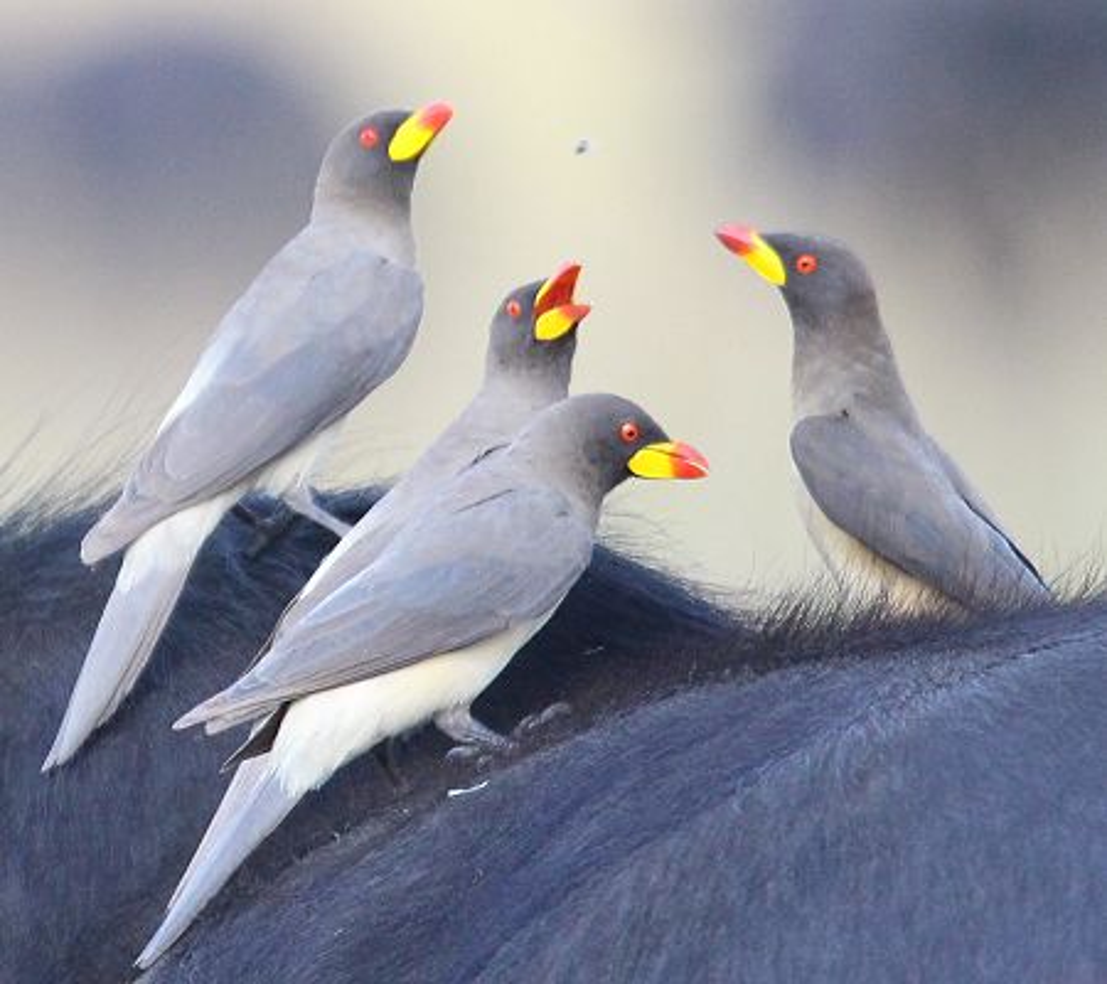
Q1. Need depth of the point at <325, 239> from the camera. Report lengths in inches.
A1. 46.2 inches

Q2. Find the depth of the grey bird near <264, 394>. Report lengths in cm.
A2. 111.8 centimeters

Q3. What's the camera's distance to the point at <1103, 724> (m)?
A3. 0.944 meters

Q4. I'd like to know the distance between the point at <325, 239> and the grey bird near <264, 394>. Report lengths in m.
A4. 0.071 meters

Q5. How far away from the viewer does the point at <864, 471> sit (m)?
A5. 1.127 meters

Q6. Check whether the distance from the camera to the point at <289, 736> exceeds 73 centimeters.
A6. yep

